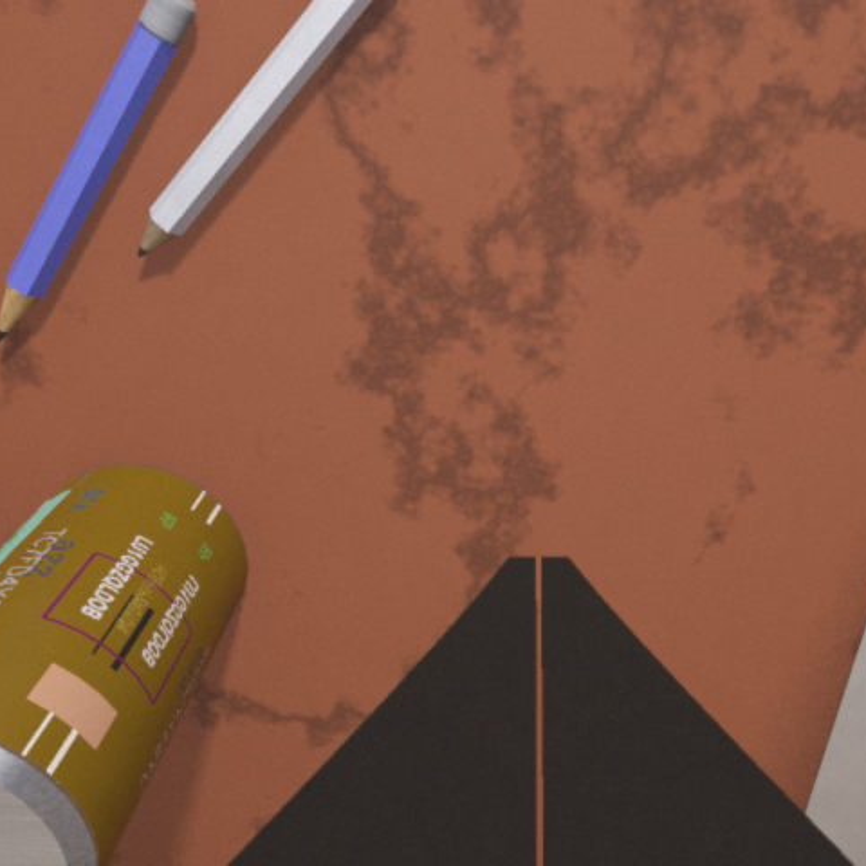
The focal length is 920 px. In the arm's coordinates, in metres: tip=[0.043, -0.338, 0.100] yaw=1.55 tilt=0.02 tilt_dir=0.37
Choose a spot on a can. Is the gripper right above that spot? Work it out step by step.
Can: pixel (27, 690)
Where the gripper would land: (533, 313)
Offset right in the image: about -0.107 m
Offset up in the image: about -0.050 m
Image right, in the arm's axes = (cos(yaw), sin(yaw)) = (cos(1.55), sin(1.55)) = (0.021, 1.000)
Image up, in the arm's axes = (-sin(yaw), cos(yaw)) = (-1.000, 0.021)
Move = offset right * image right + offset up * image up = -0.107 * (0.021, 1.000) + (-0.050) * (-1.000, 0.021) = (0.048, -0.108) m
Goal = tip + move = (0.043, -0.338) + (0.048, -0.108) = (0.091, -0.446) m
Length of the move = sqrt(0.048^2 + (-0.108)^2) = 0.118 m
Lined up (within 0.02 m)? 0.118 >= 0.02, so no
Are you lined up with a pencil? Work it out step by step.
Pencil: pixel (249, 118)
Where the gripper would land: (533, 313)
Offset right in the image: about -0.071 m
Offset up in the image: about 0.056 m
Image right, in the arm's axes = (cos(yaw), sin(yaw)) = (cos(1.55), sin(1.55)) = (0.021, 1.000)
Image up, in the arm's axes = (-sin(yaw), cos(yaw)) = (-1.000, 0.021)
Move = offset right * image right + offset up * image up = -0.071 * (0.021, 1.000) + 0.056 * (-1.000, 0.021) = (-0.057, -0.070) m
Goal = tip + move = (0.043, -0.338) + (-0.057, -0.070) = (-0.014, -0.408) m
Length of the move = sqrt((-0.057)^2 + (-0.070)^2) = 0.090 m
Lined up (within 0.02 m)? 0.090 >= 0.02, so no
